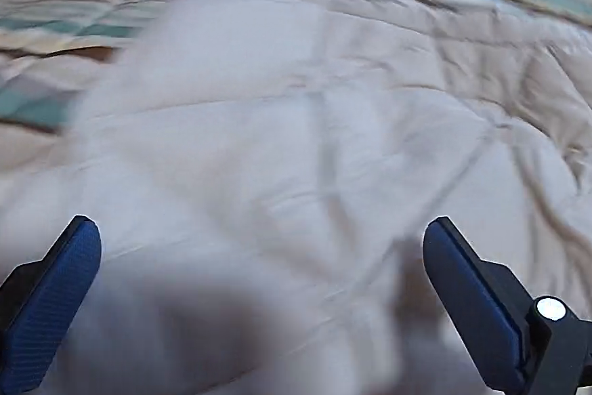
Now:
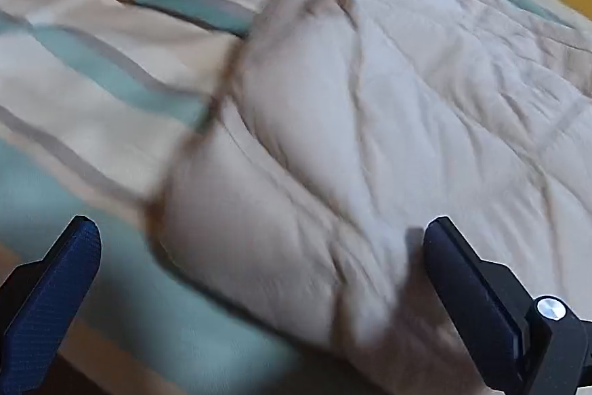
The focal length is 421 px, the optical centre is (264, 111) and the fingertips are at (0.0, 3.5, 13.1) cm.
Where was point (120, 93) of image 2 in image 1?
out of view
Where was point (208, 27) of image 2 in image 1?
[57, 134]
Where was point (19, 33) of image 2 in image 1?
out of view
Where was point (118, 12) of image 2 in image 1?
out of view
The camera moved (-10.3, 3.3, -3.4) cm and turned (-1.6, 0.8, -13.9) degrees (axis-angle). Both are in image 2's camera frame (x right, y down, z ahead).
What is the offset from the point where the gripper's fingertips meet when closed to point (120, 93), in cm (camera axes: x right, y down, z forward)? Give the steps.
In image 1: out of view, so can't triangulate
Depth ~ 22.1 cm
Right of the camera ~ -7.9 cm
Down from the camera ~ -0.9 cm
From the fingertips = (right, down, depth) - fingertips = (-7.9, -0.9, 22.1) - (0.0, 3.5, 13.1) = (-7.9, -4.4, 9.0) cm
Would the fingertips close on that exact spot? no
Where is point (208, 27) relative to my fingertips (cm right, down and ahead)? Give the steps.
In image 1: (57, 134)
Lens distortion: too large to triangulate
Depth ~ 29.3 cm
Right of the camera = (x - centre x) * depth / focal length = (208 - 264) * 29.3 / 421 = -3.9 cm
Down from the camera = (y - centre y) * depth / focal length = (27 - 111) * 29.3 / 421 = -5.8 cm
From the fingertips = (right, down, depth) - fingertips = (-3.9, -5.8, 29.3) - (0.0, 3.5, 13.1) = (-3.9, -9.3, 16.2) cm
Would the fingertips close on that exact spot? no
